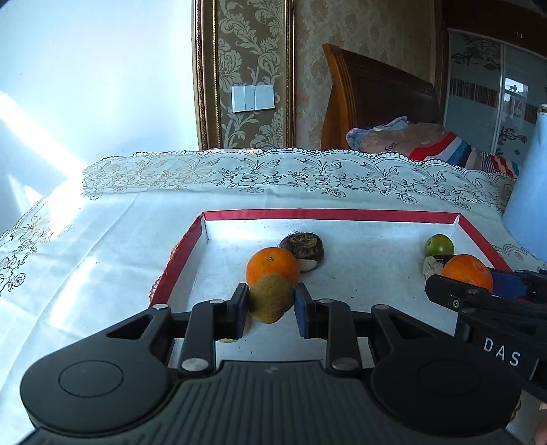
- i need the depth for the brown fruit at [270, 300]
- 13.0 cm
- Let me know the depth of pixel [349, 162].
- 48.3 cm
- For this image, is the camera closer to pixel [442, 232] or not, when compared with the dark chunk at [303, 245]?
- no
